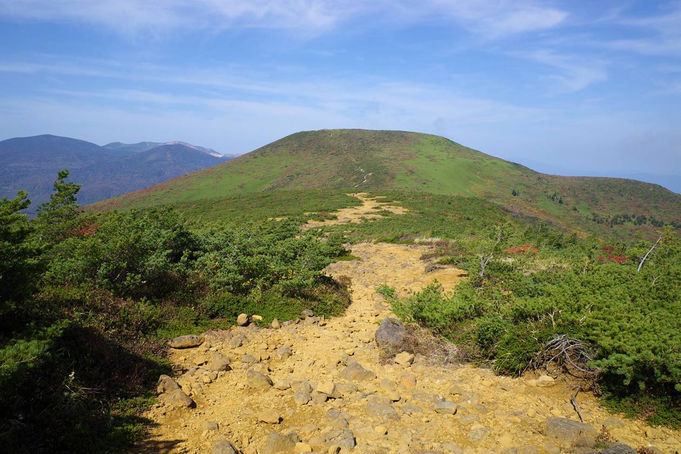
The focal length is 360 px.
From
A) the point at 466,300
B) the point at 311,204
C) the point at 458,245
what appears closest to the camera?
the point at 466,300

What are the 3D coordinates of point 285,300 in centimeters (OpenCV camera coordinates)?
(-121, 163, 797)

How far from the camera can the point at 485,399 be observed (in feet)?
15.1

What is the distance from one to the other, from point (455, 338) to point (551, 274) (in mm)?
4162

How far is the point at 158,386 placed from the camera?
473cm

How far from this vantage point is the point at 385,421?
13.8 ft

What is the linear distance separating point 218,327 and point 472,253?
9.28 metres

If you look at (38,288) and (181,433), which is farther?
(38,288)

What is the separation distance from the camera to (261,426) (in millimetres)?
4152

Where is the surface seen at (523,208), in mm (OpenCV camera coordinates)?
(28801, -2935, 56719)

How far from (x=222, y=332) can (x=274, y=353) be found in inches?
46.6

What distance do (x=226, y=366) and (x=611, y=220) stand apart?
2780 inches

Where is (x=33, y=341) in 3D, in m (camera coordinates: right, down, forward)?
(-2.96, 1.10, 3.48)

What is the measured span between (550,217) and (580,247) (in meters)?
43.5

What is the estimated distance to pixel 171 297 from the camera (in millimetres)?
7105

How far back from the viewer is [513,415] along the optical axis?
4.20m

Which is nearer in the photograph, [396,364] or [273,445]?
[273,445]

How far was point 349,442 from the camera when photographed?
380 centimetres

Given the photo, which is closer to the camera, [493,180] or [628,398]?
[628,398]

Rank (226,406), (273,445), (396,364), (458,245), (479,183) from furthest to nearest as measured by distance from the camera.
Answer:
(479,183)
(458,245)
(396,364)
(226,406)
(273,445)

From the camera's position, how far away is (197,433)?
3.99 m

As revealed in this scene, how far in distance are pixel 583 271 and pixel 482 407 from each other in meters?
5.53

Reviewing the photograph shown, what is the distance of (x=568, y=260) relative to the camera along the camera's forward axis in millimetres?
11133
